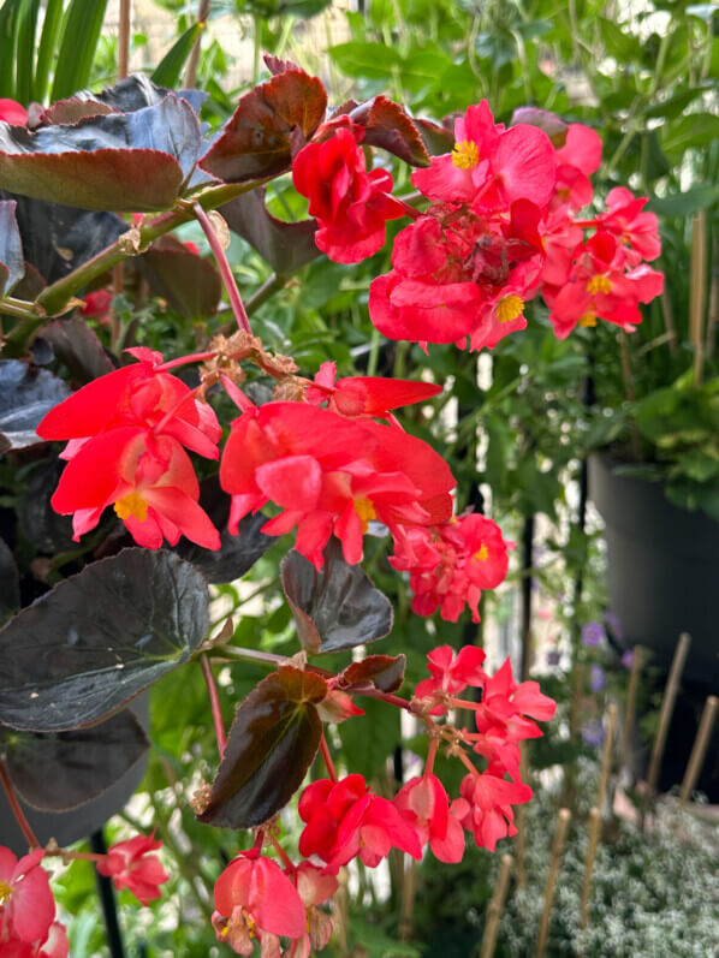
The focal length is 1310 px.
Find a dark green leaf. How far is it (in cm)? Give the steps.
Pixel: (267, 749)
Edges: (227, 827), (307, 672)
Size in the image = sqrt((307 - 227)**2 + (827 - 672)**2) = 174 px
True size ~ 6.8 cm
Depth = focal length * true size / size in the image = 1310 * 6.8 / 174 = 51.2 cm
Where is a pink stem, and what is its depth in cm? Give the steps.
Pixel: (224, 269)
Edges: (197, 203), (249, 332)
Size in the image = sqrt((249 - 197)**2 + (332 - 203)**2) = 139 px
True size ~ 4.9 cm
Depth = focal length * true size / size in the image = 1310 * 4.9 / 139 = 46.2 cm
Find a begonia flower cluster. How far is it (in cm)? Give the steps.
Pixel: (488, 231)
Edges: (297, 188), (658, 253)
Size in the image = sqrt((658 - 297)**2 + (253 - 188)**2) = 367 px
True size ~ 13.8 cm
Depth = focal length * true size / size in the image = 1310 * 13.8 / 367 = 49.3 cm
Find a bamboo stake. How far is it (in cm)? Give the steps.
Pixel: (697, 292)
Edges: (696, 385), (702, 209)
Size in the image = sqrt((702 - 696)**2 + (385 - 209)**2) = 176 px
True size ~ 17.5 cm
Depth = focal length * true size / size in the image = 1310 * 17.5 / 176 = 130.3 cm
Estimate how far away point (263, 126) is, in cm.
47.6
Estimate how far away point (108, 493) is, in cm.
46.2
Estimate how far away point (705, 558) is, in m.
1.41
